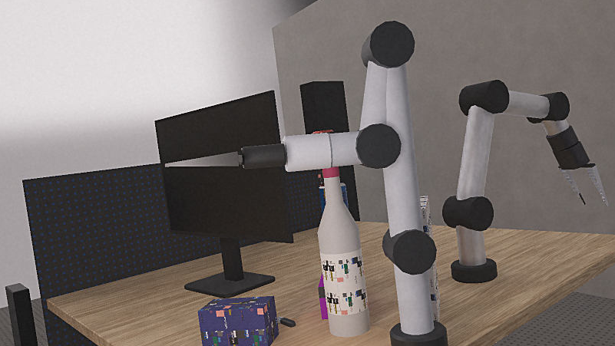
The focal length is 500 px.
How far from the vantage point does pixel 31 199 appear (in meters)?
1.448

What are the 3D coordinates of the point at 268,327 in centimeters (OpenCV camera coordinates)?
(-6.9, 27.6, 89.2)

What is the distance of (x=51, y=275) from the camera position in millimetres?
1473

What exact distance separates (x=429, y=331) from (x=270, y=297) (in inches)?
11.98

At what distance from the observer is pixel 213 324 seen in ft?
2.956

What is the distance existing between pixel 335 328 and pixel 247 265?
711mm

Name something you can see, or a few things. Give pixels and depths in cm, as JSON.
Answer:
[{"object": "box", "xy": [239, 324], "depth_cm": 88.9}, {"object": "bottle", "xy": [342, 263], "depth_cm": 87.8}, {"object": "monitor", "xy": [225, 189], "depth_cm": 130.6}]

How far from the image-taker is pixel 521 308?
0.911m

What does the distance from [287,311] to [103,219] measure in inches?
31.10

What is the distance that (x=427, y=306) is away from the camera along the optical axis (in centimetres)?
77.1

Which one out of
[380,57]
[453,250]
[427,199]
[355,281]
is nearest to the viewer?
[380,57]

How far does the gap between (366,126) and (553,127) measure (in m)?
0.798

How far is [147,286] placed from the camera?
1.457 m

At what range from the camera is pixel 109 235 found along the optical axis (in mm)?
1579

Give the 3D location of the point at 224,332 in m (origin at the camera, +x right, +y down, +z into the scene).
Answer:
(-0.148, 0.285, 0.897)

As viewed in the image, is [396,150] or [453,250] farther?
[453,250]

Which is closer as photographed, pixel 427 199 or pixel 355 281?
pixel 355 281

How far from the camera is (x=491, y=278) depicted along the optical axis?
1092 mm
